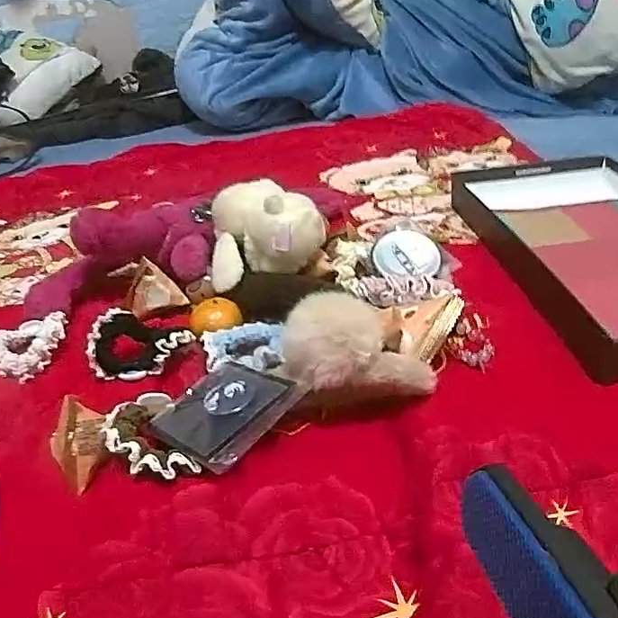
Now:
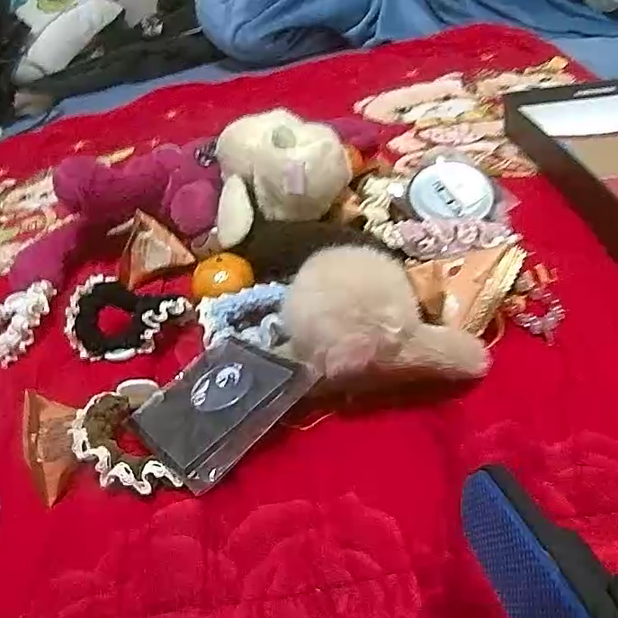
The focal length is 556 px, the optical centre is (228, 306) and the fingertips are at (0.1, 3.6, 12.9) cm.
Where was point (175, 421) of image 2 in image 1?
[194, 422]
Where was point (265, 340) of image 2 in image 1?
[259, 365]
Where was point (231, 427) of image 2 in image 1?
[239, 427]
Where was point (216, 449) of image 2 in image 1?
[227, 444]
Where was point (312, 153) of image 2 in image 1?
[296, 218]
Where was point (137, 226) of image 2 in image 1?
[141, 270]
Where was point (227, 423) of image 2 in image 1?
[235, 424]
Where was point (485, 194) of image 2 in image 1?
[434, 257]
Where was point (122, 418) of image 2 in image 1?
[143, 423]
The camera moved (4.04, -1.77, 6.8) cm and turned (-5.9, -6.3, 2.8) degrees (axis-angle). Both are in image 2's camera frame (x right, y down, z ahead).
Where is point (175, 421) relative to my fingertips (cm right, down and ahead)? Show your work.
Same point in image 1: (194, 422)
Lens distortion: small
Without the rotation = (194, 422) rotated by (5.9, 6.3, -2.8) degrees = (260, 363)
Parallax in x = 260 - 175 = 85 px
Pixels from centre = 260 - 228 = 32 px
Depth = (focal length * move right - pixels from centre * move ahead) / parallax = (556 * 4.04 - 32 * 6.8) / 85 = (2246.24 - 217.6) / 85 = 2028.64 / 85 = 23.9 cm
Right of the camera = (x - centre x) * depth / focal length = (175 - 228) * 23.9 / 556 = -2.3 cm
Down from the camera = (y - centre y) * depth / focal length = (421 - 306) * 23.9 / 556 = 4.9 cm
Offset = (right, down, depth) - fingertips = (-2.3, 4.9, 23.9) - (0.1, 3.6, 12.9) = (-2.4, 1.3, 11.0) cm
Between the fingers? no
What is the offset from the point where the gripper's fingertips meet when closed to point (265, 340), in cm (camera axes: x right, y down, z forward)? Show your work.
Same point in image 1: (259, 365)
Lens distortion: small
Without the rotation = (259, 365) rotated by (5.9, 6.3, -2.8) degrees = (322, 305)
Parallax in x = 322 - 265 = 57 px
Pixels from centre = 322 - 228 = 94 px
Depth = (focal length * move right - pixels from centre * move ahead) / parallax = (556 * 4.04 - 94 * 6.8) / 57 = (2246.24 - 639.2) / 57 = 1607.04 / 57 = 28.2 cm
Right of the camera = (x - centre x) * depth / focal length = (265 - 228) * 28.2 / 556 = 1.9 cm
Down from the camera = (y - centre y) * depth / focal length = (340 - 306) * 28.2 / 556 = 1.7 cm
Offset = (right, down, depth) - fingertips = (1.9, 1.7, 28.2) - (0.1, 3.6, 12.9) = (1.8, -1.9, 15.3) cm
Between the fingers? no
